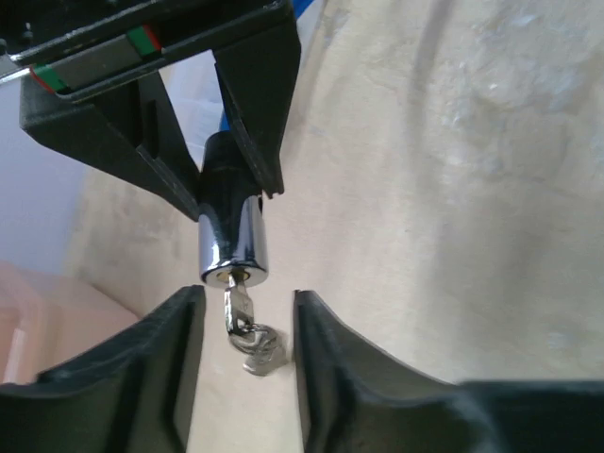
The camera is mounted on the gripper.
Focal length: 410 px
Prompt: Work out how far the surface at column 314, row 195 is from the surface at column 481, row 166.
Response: 11.3 cm

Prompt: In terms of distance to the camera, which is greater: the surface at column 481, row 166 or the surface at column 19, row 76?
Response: the surface at column 481, row 166

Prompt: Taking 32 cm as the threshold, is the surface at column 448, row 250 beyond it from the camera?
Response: no

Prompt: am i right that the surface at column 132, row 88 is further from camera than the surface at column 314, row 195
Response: no

